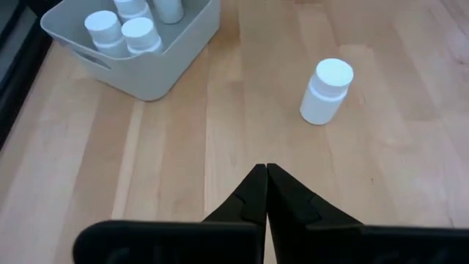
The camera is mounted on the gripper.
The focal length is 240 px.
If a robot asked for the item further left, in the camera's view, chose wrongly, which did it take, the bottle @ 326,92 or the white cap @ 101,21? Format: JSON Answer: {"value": "the bottle"}
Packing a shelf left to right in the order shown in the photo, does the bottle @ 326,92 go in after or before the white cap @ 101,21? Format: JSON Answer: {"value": "after"}
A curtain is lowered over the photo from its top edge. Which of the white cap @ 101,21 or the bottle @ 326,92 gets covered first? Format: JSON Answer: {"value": "the white cap"}
